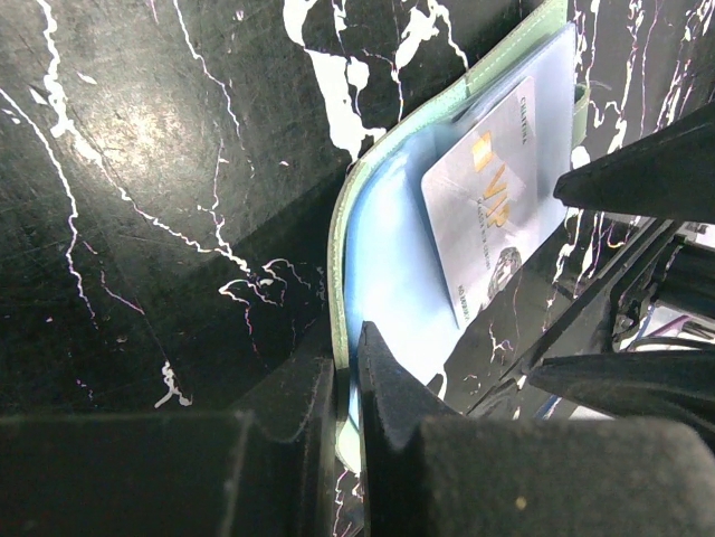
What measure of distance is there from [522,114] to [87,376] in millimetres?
145

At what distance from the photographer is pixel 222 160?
0.107 metres

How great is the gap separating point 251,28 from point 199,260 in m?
0.052

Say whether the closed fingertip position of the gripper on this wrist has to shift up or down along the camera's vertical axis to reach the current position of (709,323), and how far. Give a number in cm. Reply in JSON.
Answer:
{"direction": "down", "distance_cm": 2.7}

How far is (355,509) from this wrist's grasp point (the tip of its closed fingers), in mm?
102

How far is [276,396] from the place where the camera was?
8.6cm

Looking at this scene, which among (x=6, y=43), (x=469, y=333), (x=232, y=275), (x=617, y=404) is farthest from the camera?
(x=469, y=333)

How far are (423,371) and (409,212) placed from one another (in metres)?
0.072

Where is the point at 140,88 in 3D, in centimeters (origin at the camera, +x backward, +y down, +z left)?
(-9.0, -3.4, 4.1)

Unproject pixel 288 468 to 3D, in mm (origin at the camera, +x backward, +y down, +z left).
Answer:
(-46, 19, 7)

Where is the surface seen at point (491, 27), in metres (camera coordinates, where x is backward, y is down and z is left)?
(-0.157, -0.078, -0.043)

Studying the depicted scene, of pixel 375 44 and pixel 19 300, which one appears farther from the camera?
pixel 375 44

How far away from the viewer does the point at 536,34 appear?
0.542ft

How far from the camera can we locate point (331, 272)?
0.414 feet

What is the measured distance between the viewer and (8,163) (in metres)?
0.080

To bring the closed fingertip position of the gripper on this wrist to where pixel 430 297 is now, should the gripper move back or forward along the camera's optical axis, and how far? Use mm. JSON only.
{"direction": "forward", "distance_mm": 25}

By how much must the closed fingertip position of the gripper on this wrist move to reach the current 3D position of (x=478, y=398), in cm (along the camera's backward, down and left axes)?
(-11.4, 5.2, -7.0)

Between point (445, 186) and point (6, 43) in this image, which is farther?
point (445, 186)

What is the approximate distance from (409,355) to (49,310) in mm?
119

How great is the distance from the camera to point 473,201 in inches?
6.34

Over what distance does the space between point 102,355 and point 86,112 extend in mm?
50

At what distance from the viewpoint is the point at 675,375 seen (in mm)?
122

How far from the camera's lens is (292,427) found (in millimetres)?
70

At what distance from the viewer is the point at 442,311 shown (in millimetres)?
184

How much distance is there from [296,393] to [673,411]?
0.357 ft

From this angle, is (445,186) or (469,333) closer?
(445,186)

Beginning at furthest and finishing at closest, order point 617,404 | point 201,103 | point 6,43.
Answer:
point 617,404, point 201,103, point 6,43
